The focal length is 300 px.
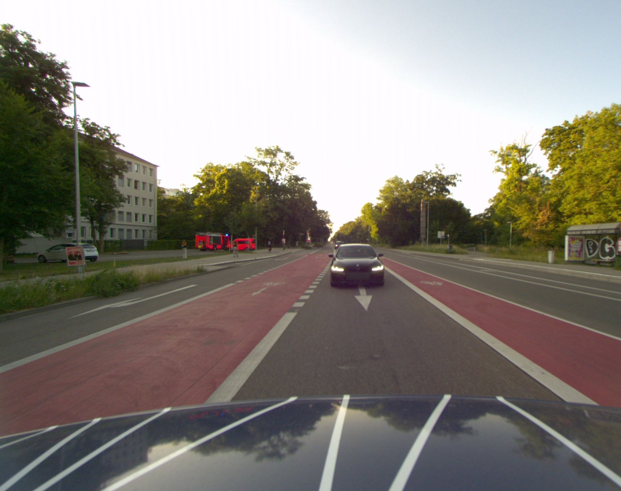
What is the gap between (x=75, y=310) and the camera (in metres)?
8.92

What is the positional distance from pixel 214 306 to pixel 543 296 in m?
9.84

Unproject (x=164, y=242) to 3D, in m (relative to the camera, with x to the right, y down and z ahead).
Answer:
(-25.17, -0.47, 56.43)

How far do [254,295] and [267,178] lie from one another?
53.9 meters

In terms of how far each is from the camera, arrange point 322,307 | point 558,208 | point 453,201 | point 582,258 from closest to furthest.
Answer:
point 322,307, point 582,258, point 558,208, point 453,201

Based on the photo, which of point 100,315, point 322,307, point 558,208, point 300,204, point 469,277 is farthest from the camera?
point 300,204

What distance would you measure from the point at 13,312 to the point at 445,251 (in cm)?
4271

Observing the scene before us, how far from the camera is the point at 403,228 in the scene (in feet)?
223

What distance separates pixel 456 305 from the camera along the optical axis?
713 cm

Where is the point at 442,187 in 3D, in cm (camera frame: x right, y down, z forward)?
(3225, -1405, 6857)

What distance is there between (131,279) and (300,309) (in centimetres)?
734

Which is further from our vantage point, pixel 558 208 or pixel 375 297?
pixel 558 208

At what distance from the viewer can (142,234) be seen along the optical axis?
64447 millimetres

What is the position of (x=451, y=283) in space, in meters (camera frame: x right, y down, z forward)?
(5.57, 1.50, 11.08)

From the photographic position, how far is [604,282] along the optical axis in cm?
1198

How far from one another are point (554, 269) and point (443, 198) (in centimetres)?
5565

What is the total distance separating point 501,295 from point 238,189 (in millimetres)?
63497

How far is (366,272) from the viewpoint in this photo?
31.9 feet

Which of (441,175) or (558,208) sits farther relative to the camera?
(441,175)

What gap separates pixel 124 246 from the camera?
48.9 meters

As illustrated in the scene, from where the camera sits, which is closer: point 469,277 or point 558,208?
point 469,277

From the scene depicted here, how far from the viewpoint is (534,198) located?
118 feet

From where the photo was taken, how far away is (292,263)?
23588mm
